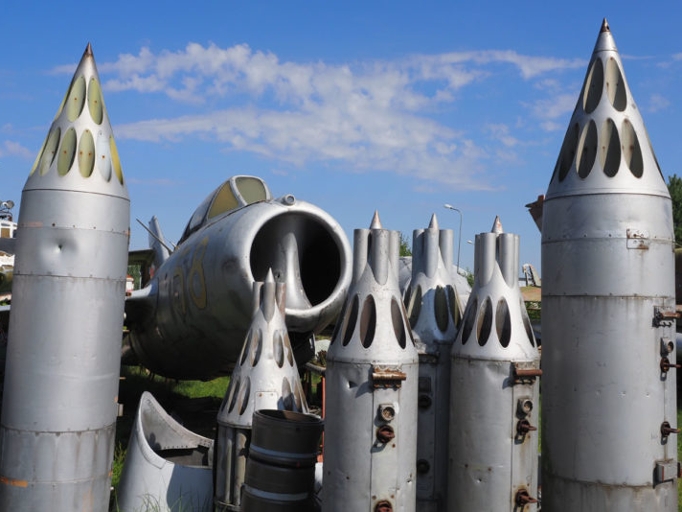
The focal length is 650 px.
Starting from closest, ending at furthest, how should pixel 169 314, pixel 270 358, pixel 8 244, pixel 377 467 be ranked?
1. pixel 377 467
2. pixel 270 358
3. pixel 169 314
4. pixel 8 244

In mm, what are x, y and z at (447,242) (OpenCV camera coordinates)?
(942, -122, 5714)

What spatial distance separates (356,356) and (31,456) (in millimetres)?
2652

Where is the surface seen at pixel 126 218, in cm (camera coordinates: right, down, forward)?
(-182, -32, 551)

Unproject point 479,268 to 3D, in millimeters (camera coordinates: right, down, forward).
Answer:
(1064, 100, 4979)

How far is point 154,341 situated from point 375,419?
7.07 meters

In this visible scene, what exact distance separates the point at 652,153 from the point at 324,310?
3.96 metres

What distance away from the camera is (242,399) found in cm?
552

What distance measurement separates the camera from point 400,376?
4389mm

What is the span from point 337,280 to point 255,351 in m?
2.60

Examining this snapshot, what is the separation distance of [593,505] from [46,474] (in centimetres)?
418

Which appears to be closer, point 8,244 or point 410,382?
point 410,382

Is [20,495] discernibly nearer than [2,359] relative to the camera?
Yes

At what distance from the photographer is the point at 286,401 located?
18.4 feet

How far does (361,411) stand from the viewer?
14.5ft

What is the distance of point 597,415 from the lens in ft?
16.2

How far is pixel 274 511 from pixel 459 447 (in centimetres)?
143

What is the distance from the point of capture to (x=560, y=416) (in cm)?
515

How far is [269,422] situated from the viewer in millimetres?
4780

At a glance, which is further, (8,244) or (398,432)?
(8,244)

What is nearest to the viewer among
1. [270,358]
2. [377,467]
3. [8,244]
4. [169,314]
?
[377,467]

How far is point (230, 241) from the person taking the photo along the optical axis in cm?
773

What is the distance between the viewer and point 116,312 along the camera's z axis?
535 centimetres
